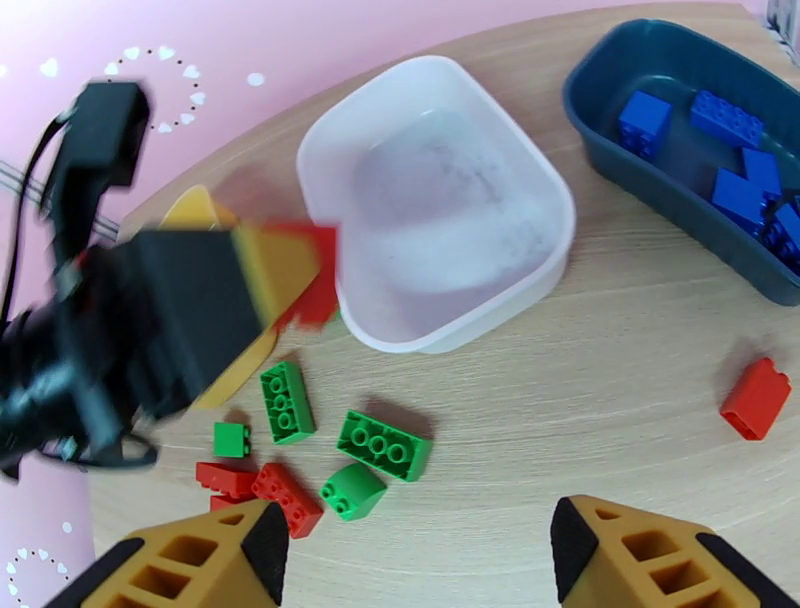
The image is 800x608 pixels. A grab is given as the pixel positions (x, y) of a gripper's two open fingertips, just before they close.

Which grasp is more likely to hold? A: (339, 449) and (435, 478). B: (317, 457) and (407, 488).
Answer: A

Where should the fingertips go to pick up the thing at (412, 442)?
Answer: [[377, 478], [400, 410]]

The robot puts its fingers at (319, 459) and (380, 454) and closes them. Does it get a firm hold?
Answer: No

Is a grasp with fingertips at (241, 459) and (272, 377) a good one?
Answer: No

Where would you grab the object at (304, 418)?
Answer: [[287, 452], [298, 356]]

